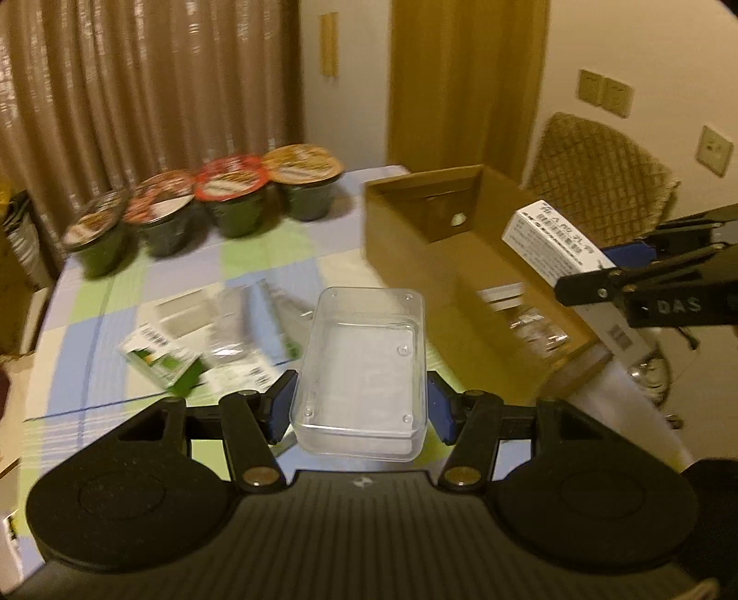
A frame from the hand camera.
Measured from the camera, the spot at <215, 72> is 1100 millimeters away.
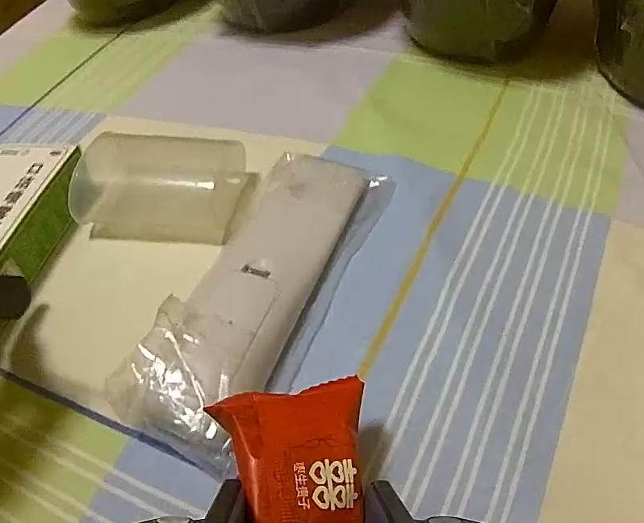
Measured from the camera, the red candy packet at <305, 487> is 134 millimeters away.
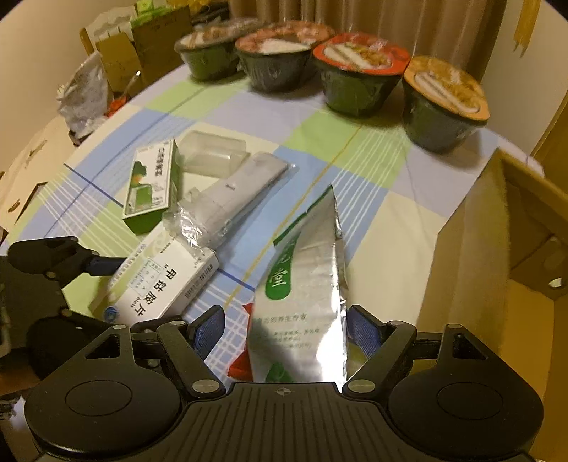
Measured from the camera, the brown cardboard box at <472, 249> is 145 millimeters away.
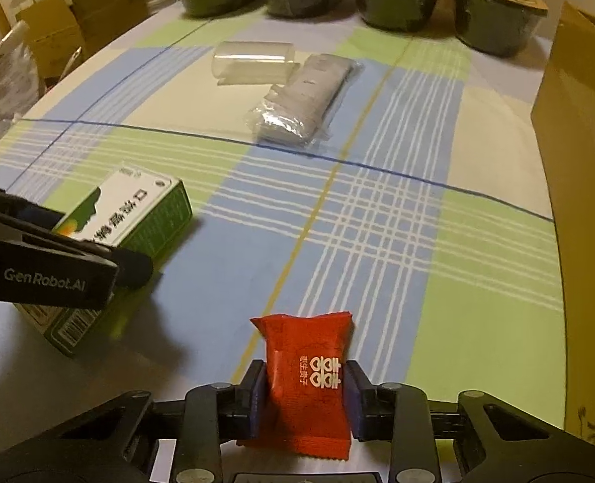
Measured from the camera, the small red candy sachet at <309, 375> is 133 millimeters away.
